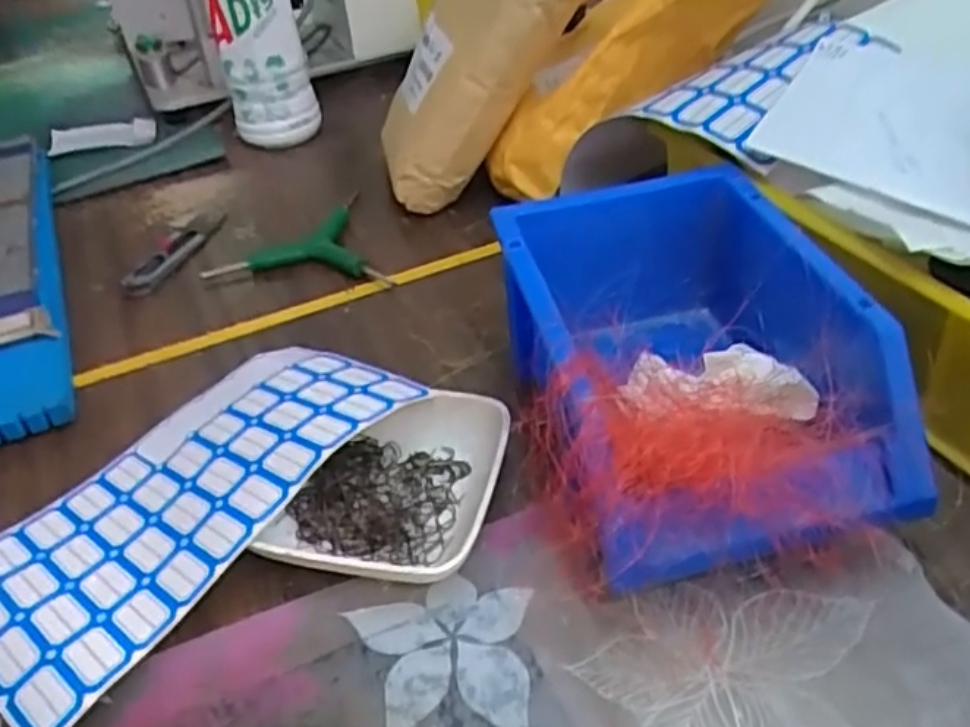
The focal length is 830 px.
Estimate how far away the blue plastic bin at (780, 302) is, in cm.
34.5
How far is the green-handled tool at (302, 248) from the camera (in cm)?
50.1
